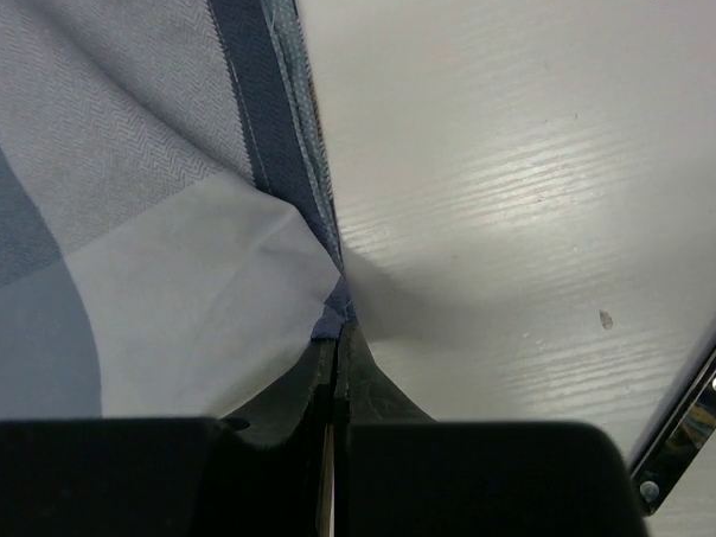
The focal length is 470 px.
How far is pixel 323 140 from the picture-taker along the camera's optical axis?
0.197m

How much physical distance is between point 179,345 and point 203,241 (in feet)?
0.156

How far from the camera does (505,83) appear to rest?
7.14 inches

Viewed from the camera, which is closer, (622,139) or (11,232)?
(622,139)

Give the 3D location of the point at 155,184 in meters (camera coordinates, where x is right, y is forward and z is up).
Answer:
(-0.087, 0.200, 0.036)

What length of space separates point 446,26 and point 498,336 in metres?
0.124

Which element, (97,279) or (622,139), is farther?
(97,279)

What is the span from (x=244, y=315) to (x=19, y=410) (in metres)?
0.141

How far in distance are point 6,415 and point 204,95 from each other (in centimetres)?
19.2

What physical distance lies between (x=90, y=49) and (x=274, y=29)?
0.276 feet

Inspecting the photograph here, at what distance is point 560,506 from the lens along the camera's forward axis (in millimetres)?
30

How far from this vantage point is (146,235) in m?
0.206

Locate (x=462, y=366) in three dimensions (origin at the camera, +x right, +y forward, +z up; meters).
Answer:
(0.042, 0.188, -0.040)

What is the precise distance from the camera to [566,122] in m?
0.177

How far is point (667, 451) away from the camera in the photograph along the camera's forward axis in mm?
166

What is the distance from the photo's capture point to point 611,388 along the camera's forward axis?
176mm

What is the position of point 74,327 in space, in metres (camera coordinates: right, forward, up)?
(-0.135, 0.221, -0.028)

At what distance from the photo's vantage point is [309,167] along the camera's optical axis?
19.2 cm

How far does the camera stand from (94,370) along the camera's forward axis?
0.221m

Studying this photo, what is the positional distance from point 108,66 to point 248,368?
144mm
